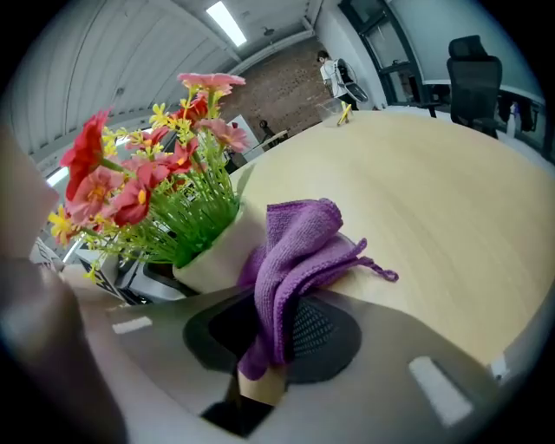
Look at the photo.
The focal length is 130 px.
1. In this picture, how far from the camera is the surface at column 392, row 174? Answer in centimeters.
15.0 centimeters
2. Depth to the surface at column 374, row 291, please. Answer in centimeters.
8.3 centimeters
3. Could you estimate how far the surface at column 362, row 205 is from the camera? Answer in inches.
5.9 inches
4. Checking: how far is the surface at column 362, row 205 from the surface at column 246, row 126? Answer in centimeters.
344.4 centimeters
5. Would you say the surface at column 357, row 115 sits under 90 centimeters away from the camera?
yes
